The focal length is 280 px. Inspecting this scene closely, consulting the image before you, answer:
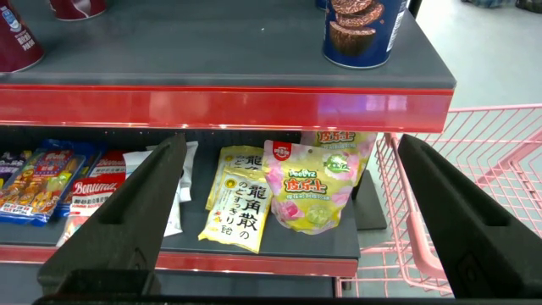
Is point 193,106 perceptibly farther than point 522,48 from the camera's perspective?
No

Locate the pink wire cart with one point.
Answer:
[483,161]

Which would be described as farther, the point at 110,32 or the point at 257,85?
the point at 110,32

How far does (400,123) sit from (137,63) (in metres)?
0.27

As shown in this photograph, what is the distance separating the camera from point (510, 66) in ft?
6.60

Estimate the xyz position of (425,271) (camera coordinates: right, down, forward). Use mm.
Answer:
(200, 151, 349)

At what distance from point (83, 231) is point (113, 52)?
27.3 cm

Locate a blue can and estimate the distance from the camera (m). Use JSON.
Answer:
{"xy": [362, 30], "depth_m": 0.234}

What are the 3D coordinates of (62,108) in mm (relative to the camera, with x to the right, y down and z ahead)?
(-200, -45, 257)

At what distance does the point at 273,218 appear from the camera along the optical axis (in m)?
0.61

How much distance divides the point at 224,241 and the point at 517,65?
2.58 meters

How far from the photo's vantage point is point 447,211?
9.3 centimetres

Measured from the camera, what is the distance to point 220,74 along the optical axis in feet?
0.82

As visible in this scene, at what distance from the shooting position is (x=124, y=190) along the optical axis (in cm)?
8.9

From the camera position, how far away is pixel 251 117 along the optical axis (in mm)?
255

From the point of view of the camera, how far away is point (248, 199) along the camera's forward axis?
0.62 meters

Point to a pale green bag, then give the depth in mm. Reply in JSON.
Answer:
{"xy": [313, 183], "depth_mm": 507}

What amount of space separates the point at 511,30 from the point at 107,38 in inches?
125.15

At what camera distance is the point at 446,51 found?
216.0 centimetres

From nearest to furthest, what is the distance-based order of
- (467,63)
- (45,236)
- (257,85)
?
(257,85) < (45,236) < (467,63)
